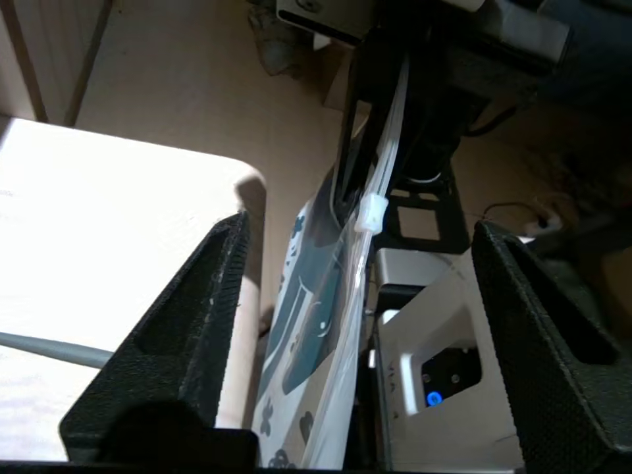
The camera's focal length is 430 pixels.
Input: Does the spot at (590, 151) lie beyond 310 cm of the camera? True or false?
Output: False
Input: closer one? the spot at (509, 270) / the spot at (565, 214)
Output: The spot at (509, 270)
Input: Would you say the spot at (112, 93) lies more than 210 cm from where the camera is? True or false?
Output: False
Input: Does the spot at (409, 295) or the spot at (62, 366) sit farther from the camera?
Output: The spot at (409, 295)
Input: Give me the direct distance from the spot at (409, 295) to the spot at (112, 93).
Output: 108.0 cm
